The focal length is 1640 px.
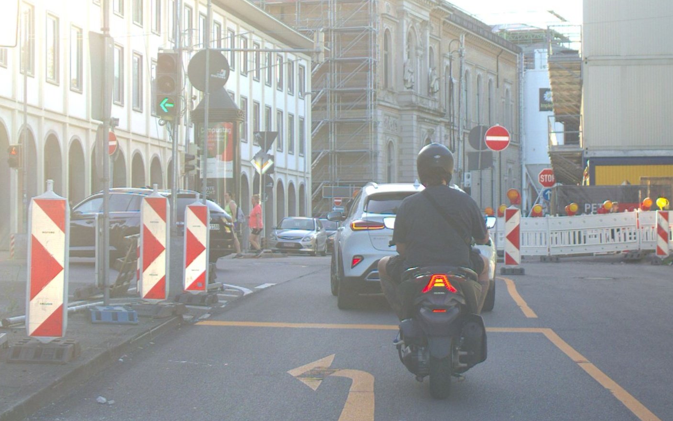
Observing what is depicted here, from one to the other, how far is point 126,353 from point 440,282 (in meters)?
3.18

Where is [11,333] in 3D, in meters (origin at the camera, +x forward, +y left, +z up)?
(13.96, 2.76, -1.04)

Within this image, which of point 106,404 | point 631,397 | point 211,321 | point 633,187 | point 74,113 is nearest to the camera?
point 106,404

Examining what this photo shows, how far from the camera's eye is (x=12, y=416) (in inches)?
369

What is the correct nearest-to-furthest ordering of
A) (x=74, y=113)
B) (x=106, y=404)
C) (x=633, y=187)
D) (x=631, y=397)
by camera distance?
(x=106, y=404)
(x=631, y=397)
(x=633, y=187)
(x=74, y=113)

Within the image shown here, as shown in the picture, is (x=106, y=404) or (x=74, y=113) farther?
(x=74, y=113)

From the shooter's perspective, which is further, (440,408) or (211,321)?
(211,321)

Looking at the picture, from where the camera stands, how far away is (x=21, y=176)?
155 ft

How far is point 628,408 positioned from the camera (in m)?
11.0

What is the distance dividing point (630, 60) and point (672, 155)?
398 cm

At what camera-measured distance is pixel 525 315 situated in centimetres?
1882

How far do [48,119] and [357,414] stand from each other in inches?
1585

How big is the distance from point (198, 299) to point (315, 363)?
622cm

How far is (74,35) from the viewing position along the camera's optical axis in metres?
52.1

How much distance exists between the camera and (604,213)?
4479cm

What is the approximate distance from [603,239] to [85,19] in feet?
68.3

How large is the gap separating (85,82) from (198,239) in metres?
34.7

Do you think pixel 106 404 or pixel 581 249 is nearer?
pixel 106 404

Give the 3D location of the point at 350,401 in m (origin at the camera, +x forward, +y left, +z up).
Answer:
(11.13, -0.09, -1.28)

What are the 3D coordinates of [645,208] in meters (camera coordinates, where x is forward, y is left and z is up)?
(43.87, -8.21, 0.05)

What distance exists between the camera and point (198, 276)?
19280mm

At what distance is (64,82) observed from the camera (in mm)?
50906

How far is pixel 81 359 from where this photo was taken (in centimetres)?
1193
